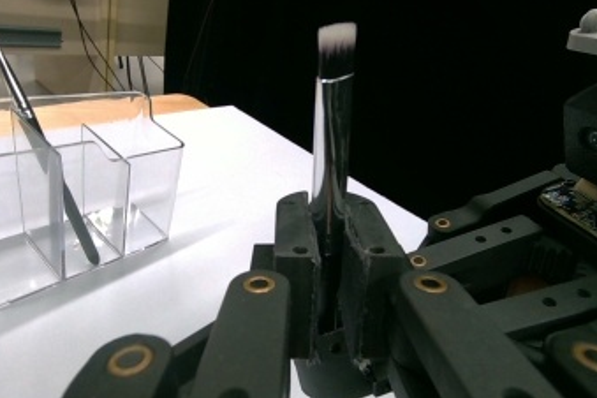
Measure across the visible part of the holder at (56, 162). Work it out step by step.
Real size ~ 11.4 cm
Endpoints: (39, 97), (85, 272)
Apparent size = sqrt((85 - 39)**2 + (272 - 97)**2) = 181 px
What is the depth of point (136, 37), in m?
1.504
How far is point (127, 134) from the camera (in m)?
0.288
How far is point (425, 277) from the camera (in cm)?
6.9
